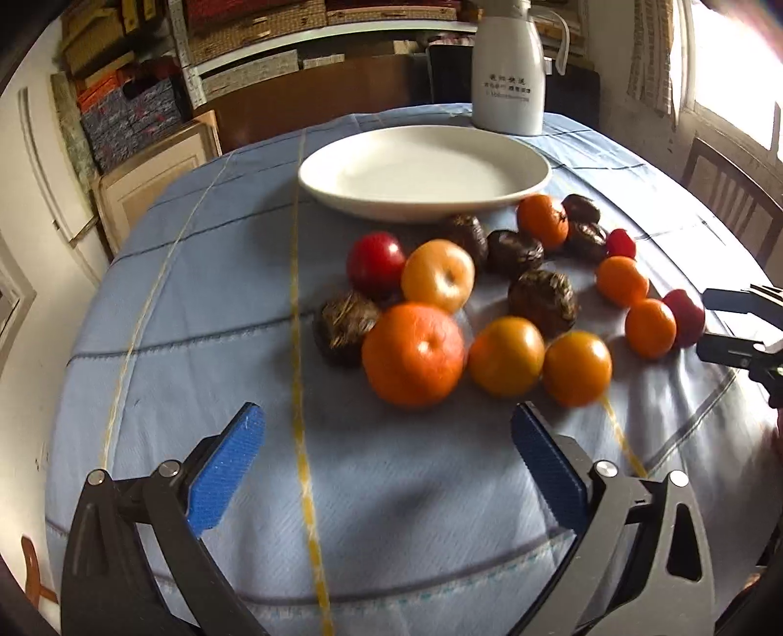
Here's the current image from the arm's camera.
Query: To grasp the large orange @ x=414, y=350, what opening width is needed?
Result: 4.4 centimetres.
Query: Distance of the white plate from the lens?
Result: 30.2 centimetres.
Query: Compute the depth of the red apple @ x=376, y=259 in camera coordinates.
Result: 17.2 centimetres.
